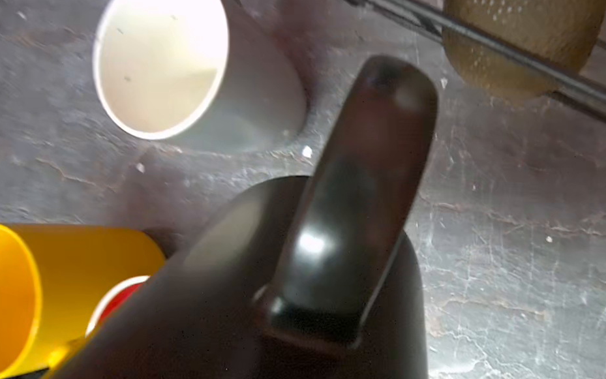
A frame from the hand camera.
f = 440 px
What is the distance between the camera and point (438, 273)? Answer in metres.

Somewhere near 0.262 m.

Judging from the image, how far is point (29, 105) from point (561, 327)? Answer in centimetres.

I get 45.6 cm.

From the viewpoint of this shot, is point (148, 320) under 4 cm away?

no

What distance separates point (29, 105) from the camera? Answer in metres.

Approximately 0.449 m.

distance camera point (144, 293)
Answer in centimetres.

Depth: 8.9 cm.

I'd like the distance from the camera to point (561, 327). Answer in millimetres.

Roughly 224 mm from the viewpoint.

